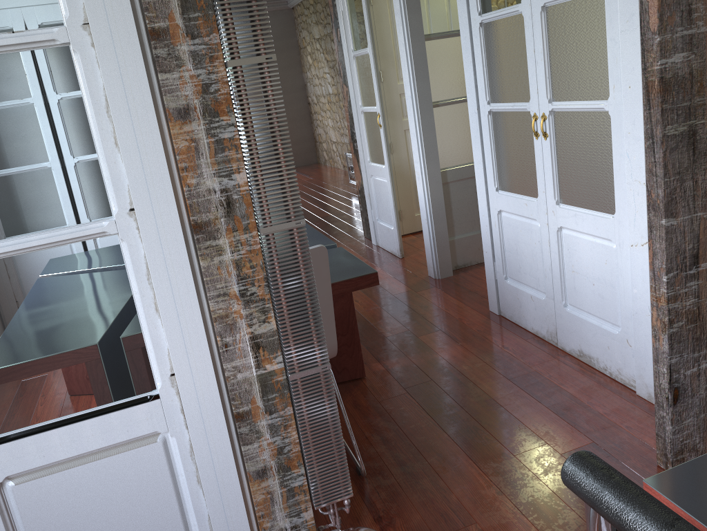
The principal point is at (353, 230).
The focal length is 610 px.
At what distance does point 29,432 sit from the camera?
1.45m

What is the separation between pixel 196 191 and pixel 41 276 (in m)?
0.40

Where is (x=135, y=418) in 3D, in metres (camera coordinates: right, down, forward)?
(-0.54, 0.47, 1.52)

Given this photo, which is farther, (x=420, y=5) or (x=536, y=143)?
(x=420, y=5)

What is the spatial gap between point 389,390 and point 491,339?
2.21 ft

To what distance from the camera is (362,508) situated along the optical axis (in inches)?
82.2

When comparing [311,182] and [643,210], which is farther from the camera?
[311,182]

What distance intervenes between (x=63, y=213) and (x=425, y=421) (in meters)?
1.71

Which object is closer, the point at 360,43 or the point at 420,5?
the point at 420,5

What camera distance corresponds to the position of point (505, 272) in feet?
10.9

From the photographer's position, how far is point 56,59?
1.34m

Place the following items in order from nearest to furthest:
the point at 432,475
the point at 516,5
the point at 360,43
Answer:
the point at 432,475
the point at 516,5
the point at 360,43

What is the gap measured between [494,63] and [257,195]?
1.92 metres

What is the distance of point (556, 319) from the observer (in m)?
2.94

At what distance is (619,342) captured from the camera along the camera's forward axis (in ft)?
8.33

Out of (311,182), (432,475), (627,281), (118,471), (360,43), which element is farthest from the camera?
(311,182)

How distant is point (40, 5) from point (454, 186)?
3243mm

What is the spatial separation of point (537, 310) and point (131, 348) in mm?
2166

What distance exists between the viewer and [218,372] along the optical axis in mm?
1569

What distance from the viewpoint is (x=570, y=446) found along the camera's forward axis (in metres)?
2.24

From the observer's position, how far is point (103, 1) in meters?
1.32

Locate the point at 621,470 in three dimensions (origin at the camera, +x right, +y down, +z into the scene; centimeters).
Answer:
(91, 81, 207)

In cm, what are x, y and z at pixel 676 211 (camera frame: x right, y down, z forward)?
(96, -6, 181)
